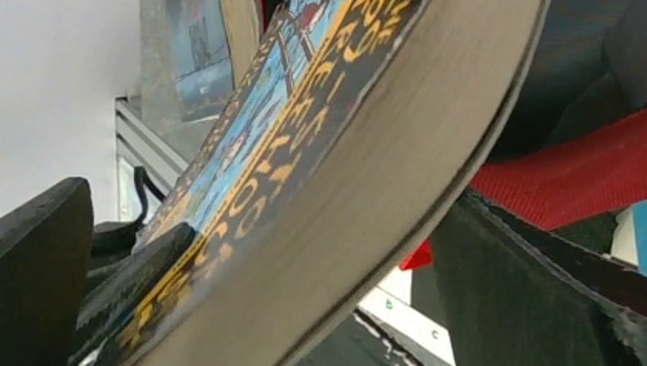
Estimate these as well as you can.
- Can you tell how far the spot at pixel (291, 349) is from the camera? I need it in centimeters. A rough figure will do.
- about 13 cm
- The spot at pixel (496, 288) vs the spot at pixel (458, 314): is the first one farther from the camera? Yes or no?
- no
- So how far is the spot at pixel (458, 314) from the spot at pixel (88, 68)? I need it in centimeters. A rough figure will do.
- about 70 cm
- Is the spot at pixel (476, 328) at less than 6.1 cm from the camera? Yes or no?
- no
- Using depth, how far is the spot at pixel (291, 349) from the spot at pixel (496, 288)? I need it in centimeters. A rough figure will do.
- about 4 cm
